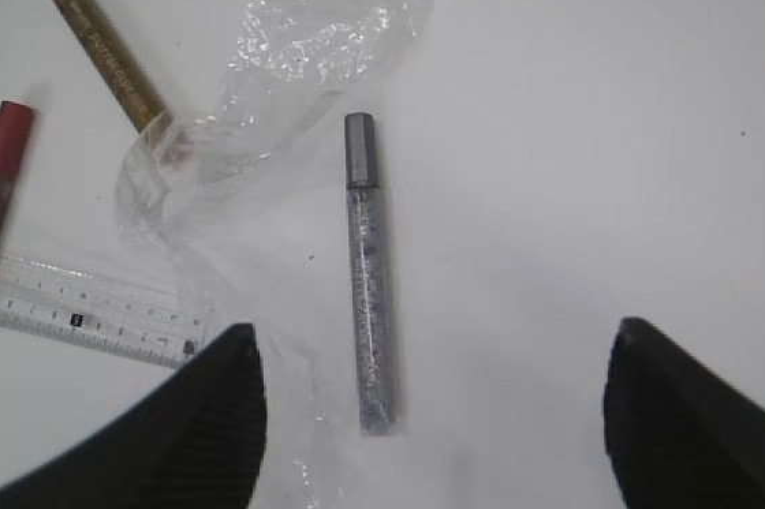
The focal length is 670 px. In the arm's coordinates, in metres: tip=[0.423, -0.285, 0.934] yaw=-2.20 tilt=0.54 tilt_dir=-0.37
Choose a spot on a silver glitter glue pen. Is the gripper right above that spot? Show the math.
Silver glitter glue pen: pixel (369, 273)
Going straight down, the gripper lands at: (481, 294)
Gap right in the image ≈ -0.044 m
Gap up in the image ≈ 0.008 m
Image right, in the arm's axes = (cos(yaw), sin(yaw)) = (cos(-2.20), sin(-2.20)) = (-0.589, -0.808)
Image up, in the arm's axes = (-sin(yaw), cos(yaw)) = (0.808, -0.589)
Move = gap right · image right + gap up · image up = -0.044 · (-0.589, -0.808) + 0.008 · (0.808, -0.589) = (0.032, 0.031) m
Target = tip + move = (0.423, -0.285) + (0.032, 0.031) = (0.455, -0.254) m
Distance to move = √(0.032² + 0.031²) = 0.045 m
Lined up (within 0.02 m)? 0.045 ≥ 0.02, so no
